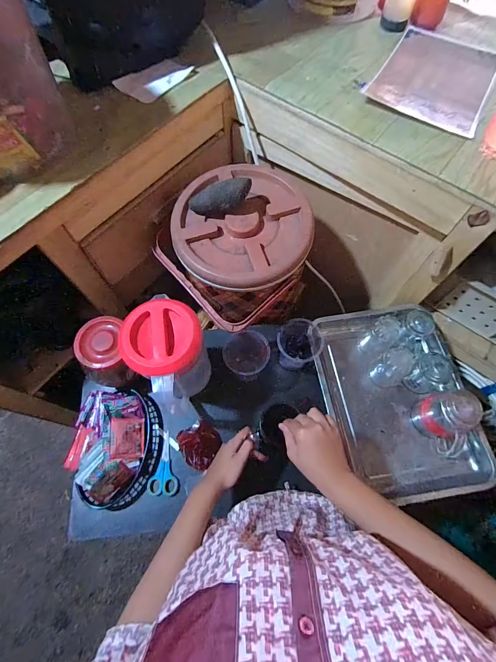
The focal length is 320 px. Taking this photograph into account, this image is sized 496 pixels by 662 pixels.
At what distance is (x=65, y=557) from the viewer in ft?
3.761

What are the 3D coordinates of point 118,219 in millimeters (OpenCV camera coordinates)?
(-255, -219, 622)

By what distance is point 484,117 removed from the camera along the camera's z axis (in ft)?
1.877

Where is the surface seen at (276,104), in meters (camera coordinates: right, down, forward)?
(0.055, -0.436, 0.609)

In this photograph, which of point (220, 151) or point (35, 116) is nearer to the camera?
point (35, 116)

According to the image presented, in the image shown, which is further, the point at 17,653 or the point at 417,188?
the point at 17,653

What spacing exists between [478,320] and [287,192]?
53.4 cm

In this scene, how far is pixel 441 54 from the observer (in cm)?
66.2

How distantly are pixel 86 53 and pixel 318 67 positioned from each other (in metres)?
0.445

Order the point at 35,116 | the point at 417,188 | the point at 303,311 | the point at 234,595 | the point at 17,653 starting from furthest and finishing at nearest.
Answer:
the point at 17,653 > the point at 303,311 > the point at 417,188 > the point at 35,116 > the point at 234,595

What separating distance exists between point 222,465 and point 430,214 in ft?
1.881

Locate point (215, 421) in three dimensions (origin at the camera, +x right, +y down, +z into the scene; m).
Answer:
(-0.068, 0.186, 0.654)

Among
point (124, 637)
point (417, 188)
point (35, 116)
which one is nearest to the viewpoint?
point (124, 637)

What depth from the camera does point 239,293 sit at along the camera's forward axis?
610 millimetres

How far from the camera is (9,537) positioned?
3.826ft

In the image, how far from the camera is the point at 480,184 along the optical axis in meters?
0.516

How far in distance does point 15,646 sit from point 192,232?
1.445 metres

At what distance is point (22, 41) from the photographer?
0.423 meters

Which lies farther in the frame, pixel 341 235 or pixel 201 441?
pixel 341 235

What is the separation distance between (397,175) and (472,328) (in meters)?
0.431

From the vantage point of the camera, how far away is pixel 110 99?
1.976 ft

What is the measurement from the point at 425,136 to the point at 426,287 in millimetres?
292

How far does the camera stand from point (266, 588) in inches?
10.30
